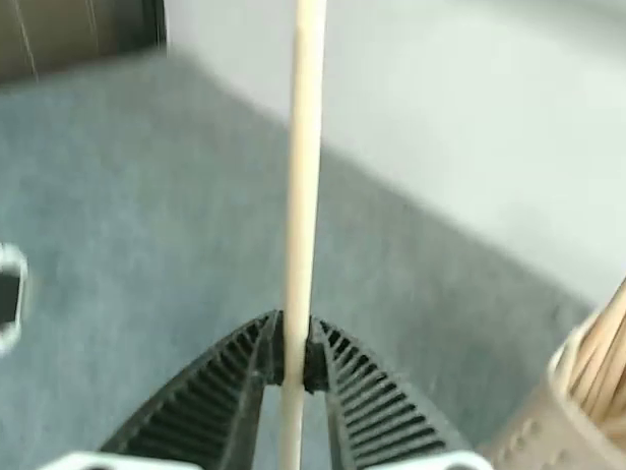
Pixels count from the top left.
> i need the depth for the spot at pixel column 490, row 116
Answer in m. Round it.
approximately 0.42 metres
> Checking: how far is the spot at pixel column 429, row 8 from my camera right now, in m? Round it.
approximately 0.41 metres
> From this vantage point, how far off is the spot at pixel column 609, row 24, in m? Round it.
approximately 0.33 metres
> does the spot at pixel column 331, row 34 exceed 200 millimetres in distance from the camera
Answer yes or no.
yes
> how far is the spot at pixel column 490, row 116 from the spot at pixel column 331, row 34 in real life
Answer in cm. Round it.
approximately 19 centimetres
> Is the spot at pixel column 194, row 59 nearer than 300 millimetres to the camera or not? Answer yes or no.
no
